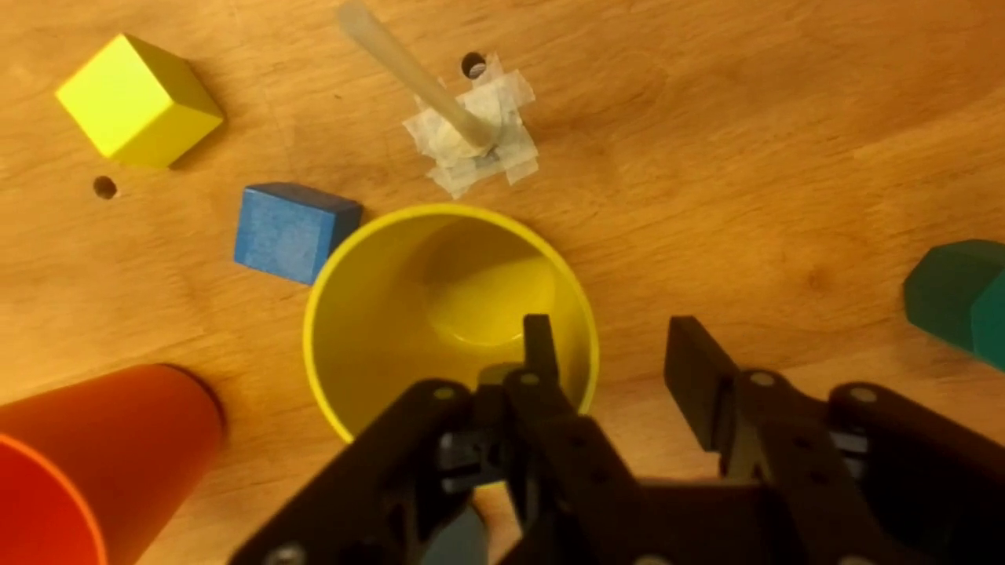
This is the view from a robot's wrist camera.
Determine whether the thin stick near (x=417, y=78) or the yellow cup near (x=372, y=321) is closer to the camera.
the thin stick

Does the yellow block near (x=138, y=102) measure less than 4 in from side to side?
yes

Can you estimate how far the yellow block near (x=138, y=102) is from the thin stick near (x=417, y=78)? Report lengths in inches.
4.5 in

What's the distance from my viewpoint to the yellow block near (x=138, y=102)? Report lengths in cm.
19.8 cm

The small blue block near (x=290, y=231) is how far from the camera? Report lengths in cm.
20.3 cm

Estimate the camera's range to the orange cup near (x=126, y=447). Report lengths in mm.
195 mm

